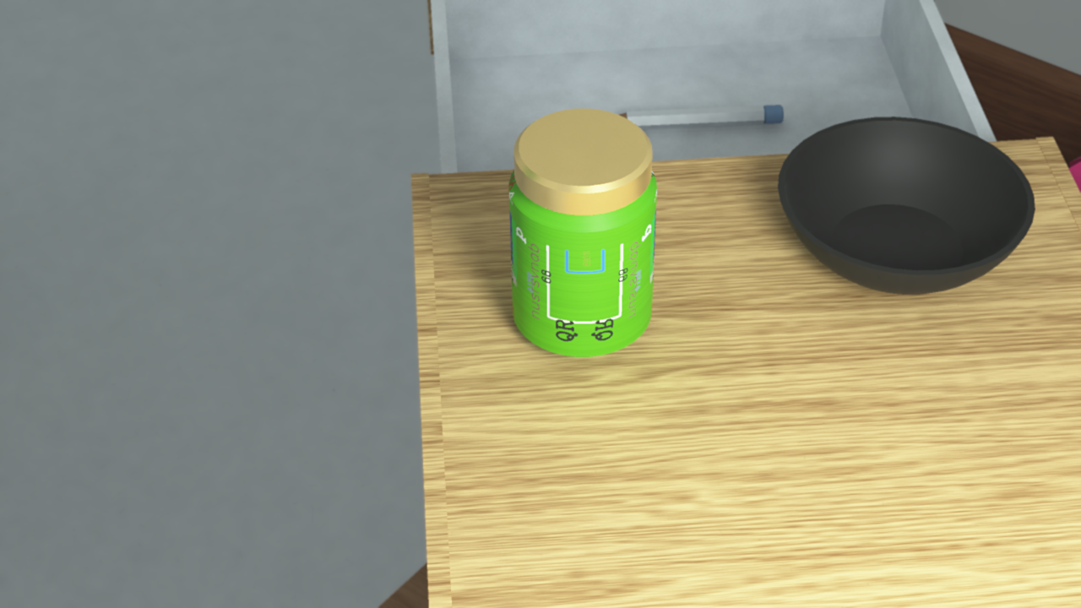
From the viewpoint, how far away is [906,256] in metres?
0.809

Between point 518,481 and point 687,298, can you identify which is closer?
point 518,481

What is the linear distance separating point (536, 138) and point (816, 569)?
204mm

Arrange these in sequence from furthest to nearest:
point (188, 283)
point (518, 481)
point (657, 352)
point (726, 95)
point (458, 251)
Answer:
point (188, 283)
point (726, 95)
point (458, 251)
point (657, 352)
point (518, 481)

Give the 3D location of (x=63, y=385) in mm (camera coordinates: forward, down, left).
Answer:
(2619, 119, 697)

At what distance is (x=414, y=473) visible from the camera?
97.71 inches

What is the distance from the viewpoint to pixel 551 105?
3.494 feet

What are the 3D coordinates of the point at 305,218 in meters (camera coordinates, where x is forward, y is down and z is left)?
(2.900, -0.139, 0.381)

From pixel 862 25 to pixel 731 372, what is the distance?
0.420 metres

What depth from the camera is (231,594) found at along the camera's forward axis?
232.8 cm

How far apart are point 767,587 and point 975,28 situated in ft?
4.191

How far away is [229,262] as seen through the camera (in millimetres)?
2821

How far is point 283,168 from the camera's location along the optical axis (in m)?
2.999

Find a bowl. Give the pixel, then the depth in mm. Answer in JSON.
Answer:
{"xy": [904, 203], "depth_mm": 836}

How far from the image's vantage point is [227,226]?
2.886m

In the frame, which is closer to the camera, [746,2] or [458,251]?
[458,251]

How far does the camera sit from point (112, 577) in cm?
235.1

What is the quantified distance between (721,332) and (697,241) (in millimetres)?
62
